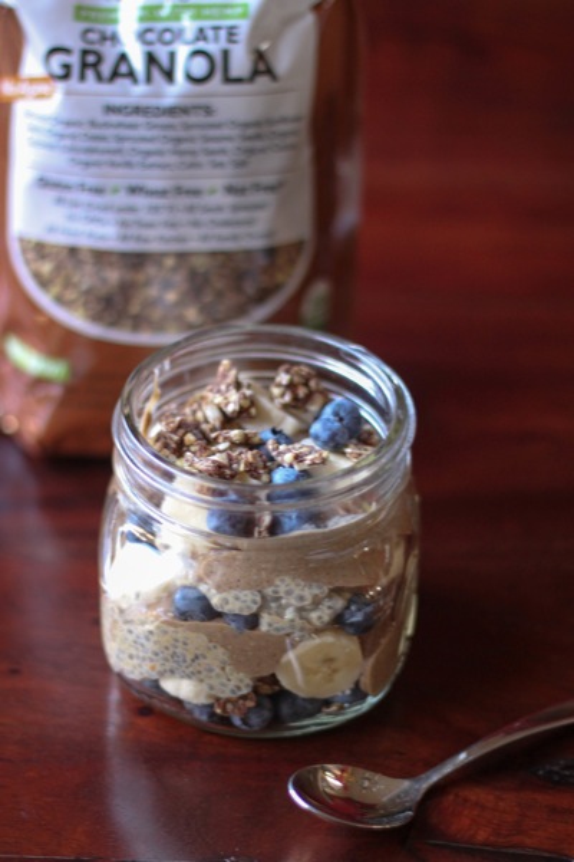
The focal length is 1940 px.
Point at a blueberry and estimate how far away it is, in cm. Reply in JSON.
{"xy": [336, 424], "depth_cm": 50.9}
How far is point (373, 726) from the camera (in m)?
0.516
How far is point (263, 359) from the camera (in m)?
0.546
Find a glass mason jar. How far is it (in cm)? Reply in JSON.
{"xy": [259, 540], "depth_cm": 47.9}
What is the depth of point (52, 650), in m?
0.536
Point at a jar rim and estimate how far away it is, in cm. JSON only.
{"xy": [247, 349], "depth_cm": 54.5}
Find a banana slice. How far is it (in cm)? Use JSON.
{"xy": [322, 665], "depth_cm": 49.5}
